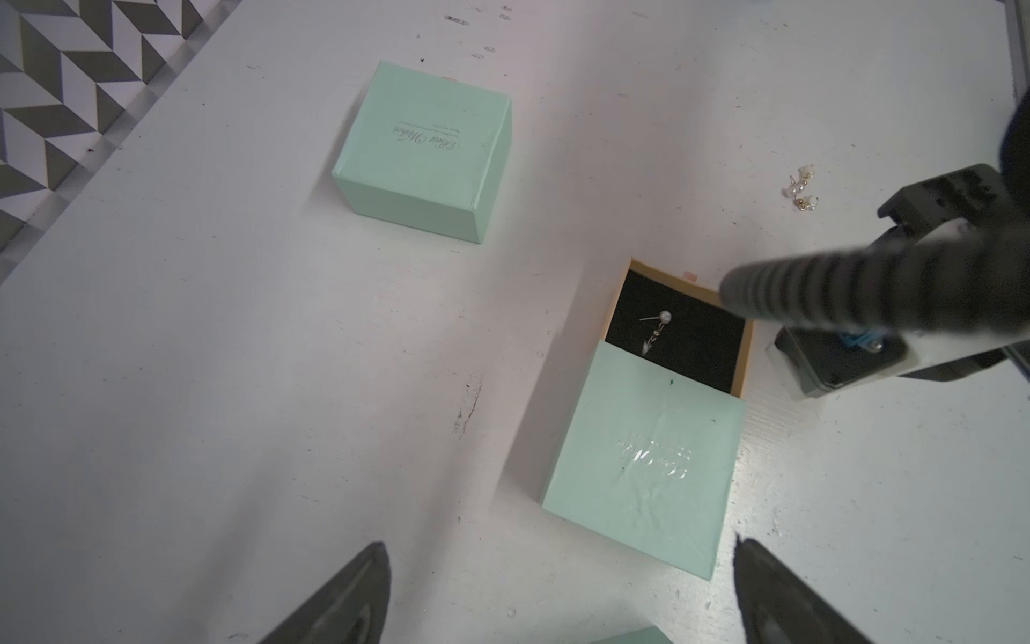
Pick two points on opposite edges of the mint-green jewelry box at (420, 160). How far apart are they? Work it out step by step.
Actual size ≈ 9.7 cm
Endpoints: (403, 224), (443, 78)
Apparent size = √((443 − 403)² + (224 − 78)²) = 151 px
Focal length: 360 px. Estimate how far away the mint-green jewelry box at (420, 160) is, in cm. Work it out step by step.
Distance = focal length × actual size / apparent size = 360 × 9.7 / 151 = 23.1 cm
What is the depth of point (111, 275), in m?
0.23
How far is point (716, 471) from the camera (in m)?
0.19
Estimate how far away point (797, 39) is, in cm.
34.3
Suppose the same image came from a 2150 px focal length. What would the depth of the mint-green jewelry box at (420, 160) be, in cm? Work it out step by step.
Distance = focal length × actual size / apparent size = 2150 × 9.7 / 151 = 138.1 cm
